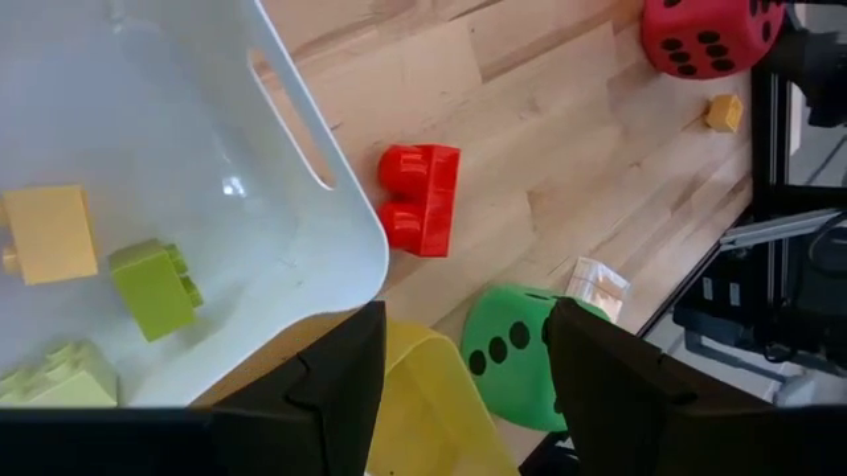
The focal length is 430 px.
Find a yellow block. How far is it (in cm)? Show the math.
Pixel: (49, 232)
Edge pixels: (41, 187), (56, 280)
Apparent size = √((56 − 41)² + (280 − 187)²) = 94 px
Real size ≈ 3.3 cm
Distance from the camera = focal length × real size ÷ apparent size = 430 × 3.3 ÷ 94 = 15.1 cm
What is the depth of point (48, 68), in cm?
16.0
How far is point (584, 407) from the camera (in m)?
0.08
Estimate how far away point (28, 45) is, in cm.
15.7
